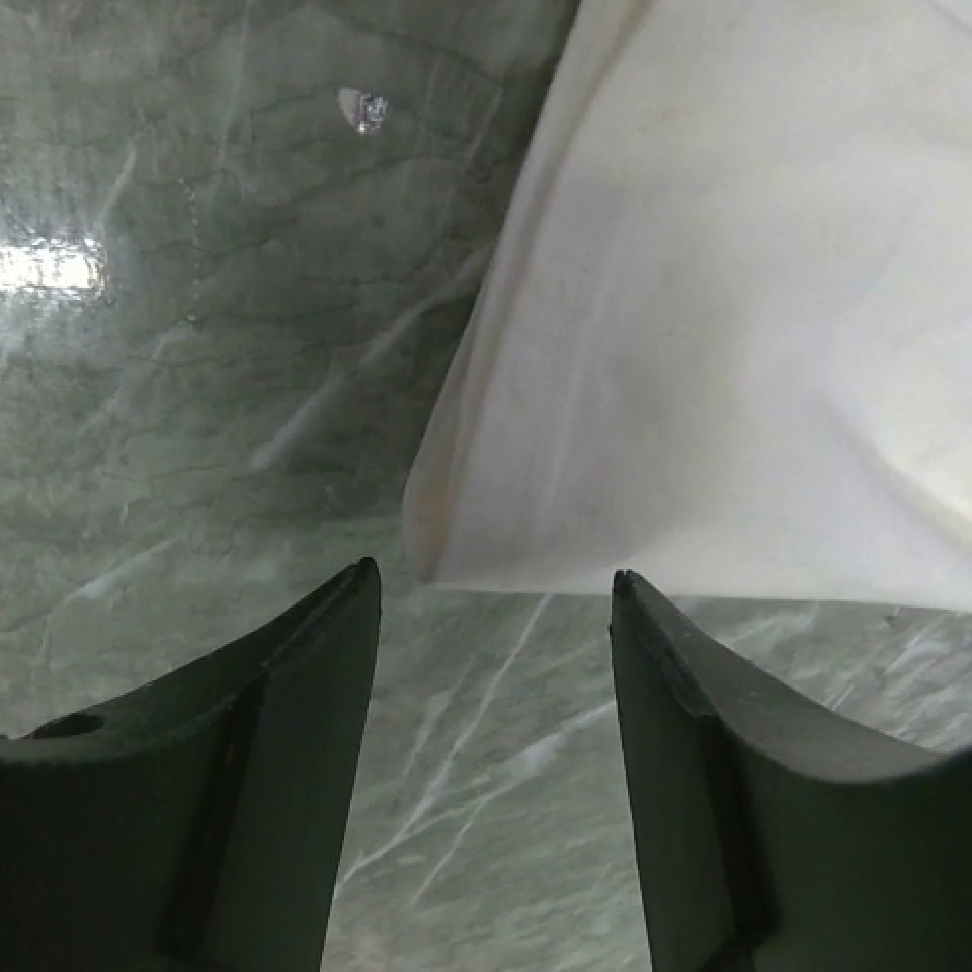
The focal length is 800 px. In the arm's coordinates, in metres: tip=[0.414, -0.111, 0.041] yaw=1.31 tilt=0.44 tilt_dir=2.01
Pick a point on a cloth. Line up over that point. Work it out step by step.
Cloth: pixel (823, 333)
Going straight down, the gripper lands at: (459, 512)
Error right in the image: about 0.083 m
Error up in the image: about 0.030 m
Image right, in the arm's axes = (cos(yaw), sin(yaw)) = (cos(1.31), sin(1.31)) = (0.258, 0.966)
Image up, in the arm's axes = (-sin(yaw), cos(yaw)) = (-0.966, 0.258)
Move = error right * image right + error up * image up = 0.083 * (0.258, 0.966) + 0.030 * (-0.966, 0.258) = (-0.008, 0.088) m
Goal = tip + move = (0.414, -0.111) + (-0.008, 0.088) = (0.406, -0.023) m
Length of the move = sqrt((-0.008)^2 + 0.088^2) = 0.088 m
Already lined up (within 0.02 m)? 0.088 >= 0.02, so no
